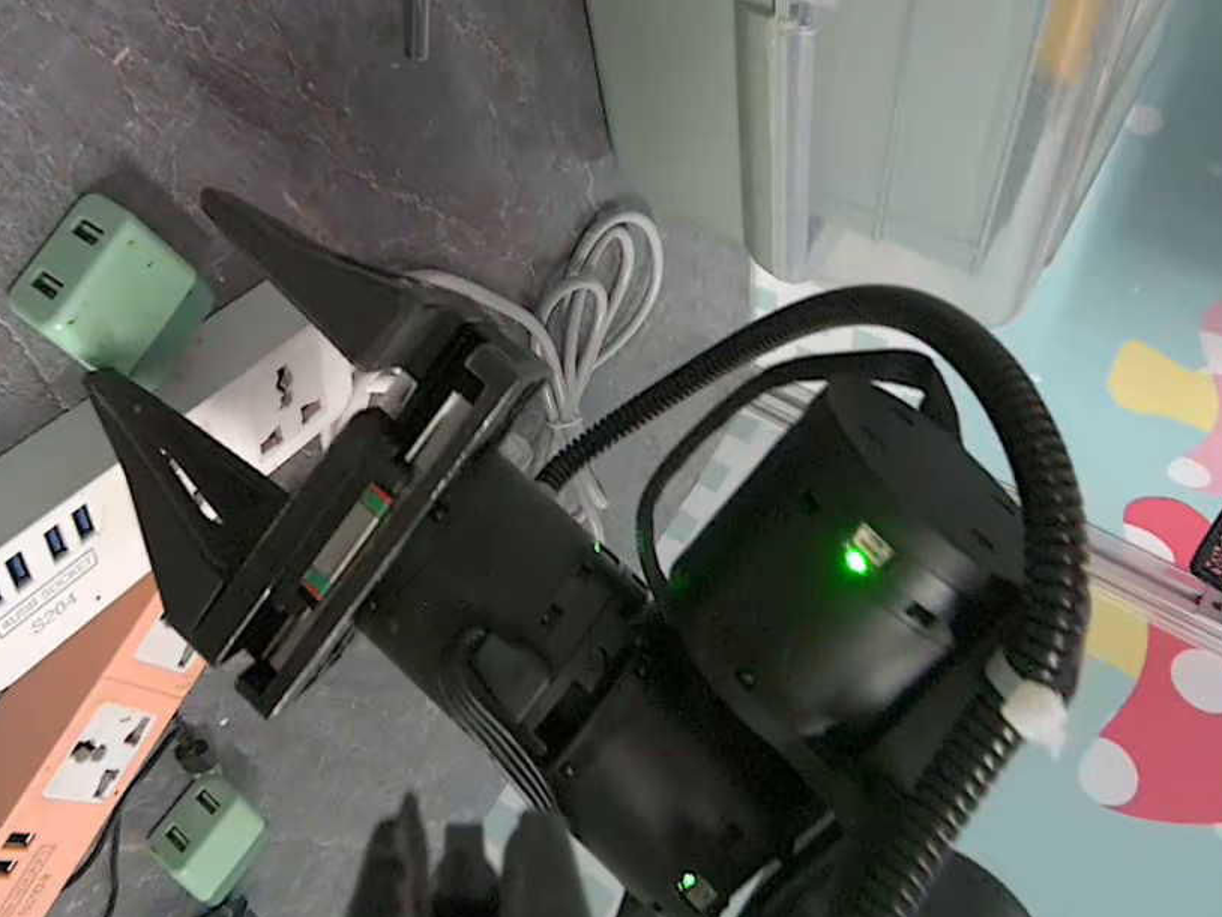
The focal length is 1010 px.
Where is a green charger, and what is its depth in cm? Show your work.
Position in the image: (105, 288)
Opposite edges: (45, 242), (182, 347)
Size in the image = sqrt((182 - 45)**2 + (347 - 242)**2) = 173 px
Real size ~ 5.0 cm
Distance from the camera = focal length * real size / size in the image = 1010 * 5.0 / 173 = 29.2 cm
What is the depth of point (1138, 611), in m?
0.840
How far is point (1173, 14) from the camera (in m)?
0.526
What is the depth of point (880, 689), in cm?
19.7
